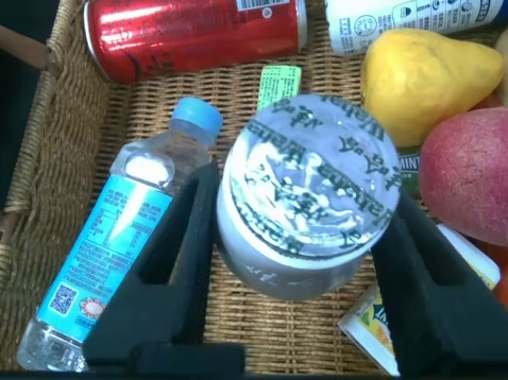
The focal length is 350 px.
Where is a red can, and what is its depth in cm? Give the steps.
Location: (197, 36)
Opposite edges: (86, 40), (305, 40)
Size in pixels = 305 - 86 = 219 px
True size ≈ 15.1 cm
Distance from the camera = focal length × true size / size in pixels = 350 × 15.1 / 219 = 24.1 cm
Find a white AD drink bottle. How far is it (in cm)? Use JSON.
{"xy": [306, 194], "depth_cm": 8.6}
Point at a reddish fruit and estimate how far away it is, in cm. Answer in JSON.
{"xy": [504, 172], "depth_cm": 15.2}
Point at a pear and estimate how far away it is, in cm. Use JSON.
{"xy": [425, 84], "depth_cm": 19.3}
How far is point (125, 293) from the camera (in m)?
0.08
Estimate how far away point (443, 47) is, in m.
0.20
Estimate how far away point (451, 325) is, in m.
0.08
